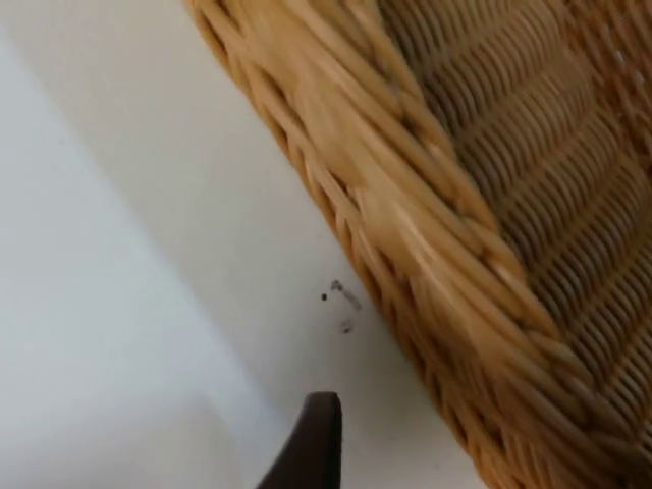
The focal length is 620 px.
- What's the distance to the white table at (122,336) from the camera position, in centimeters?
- 14.3 centimeters
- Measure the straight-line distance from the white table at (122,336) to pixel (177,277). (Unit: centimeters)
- 1.9 centimeters
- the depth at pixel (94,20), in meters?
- 0.154 meters
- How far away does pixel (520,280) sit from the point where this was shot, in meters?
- 0.124 meters
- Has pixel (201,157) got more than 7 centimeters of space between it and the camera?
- Yes
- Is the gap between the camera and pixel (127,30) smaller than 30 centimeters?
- Yes
